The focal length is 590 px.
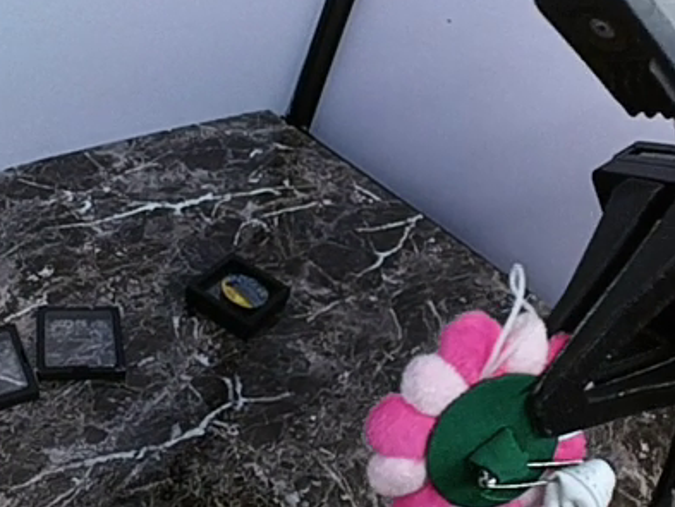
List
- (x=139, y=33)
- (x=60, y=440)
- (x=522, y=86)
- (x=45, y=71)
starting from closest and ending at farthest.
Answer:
(x=60, y=440) < (x=45, y=71) < (x=139, y=33) < (x=522, y=86)

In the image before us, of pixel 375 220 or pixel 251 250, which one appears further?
pixel 375 220

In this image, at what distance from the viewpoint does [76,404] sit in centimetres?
39.0

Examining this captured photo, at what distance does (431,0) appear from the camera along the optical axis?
0.734 metres

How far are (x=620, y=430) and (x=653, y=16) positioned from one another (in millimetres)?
523

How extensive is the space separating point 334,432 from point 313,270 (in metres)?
0.198

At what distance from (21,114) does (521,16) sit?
58.8cm

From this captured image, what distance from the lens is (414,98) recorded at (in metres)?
0.793

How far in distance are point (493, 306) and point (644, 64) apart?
52.9 cm

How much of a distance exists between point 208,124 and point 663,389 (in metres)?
0.715

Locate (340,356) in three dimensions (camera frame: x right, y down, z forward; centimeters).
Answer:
(0.3, 9.1, 51.4)

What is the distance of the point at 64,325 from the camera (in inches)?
17.35

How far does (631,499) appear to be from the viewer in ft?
1.527

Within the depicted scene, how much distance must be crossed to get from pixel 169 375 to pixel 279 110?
554 mm

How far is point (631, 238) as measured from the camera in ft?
0.514

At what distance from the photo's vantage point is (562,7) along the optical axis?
0.146 meters

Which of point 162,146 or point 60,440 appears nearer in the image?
point 60,440

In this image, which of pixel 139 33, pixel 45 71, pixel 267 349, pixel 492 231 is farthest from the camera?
pixel 492 231

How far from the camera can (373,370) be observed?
0.514 metres

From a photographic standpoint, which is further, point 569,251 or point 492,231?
point 492,231

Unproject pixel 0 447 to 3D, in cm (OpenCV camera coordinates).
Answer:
(-23.0, 12.9, 34.0)

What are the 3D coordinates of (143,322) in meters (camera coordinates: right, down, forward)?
(-0.163, 0.057, 0.474)

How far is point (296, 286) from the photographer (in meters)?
0.570
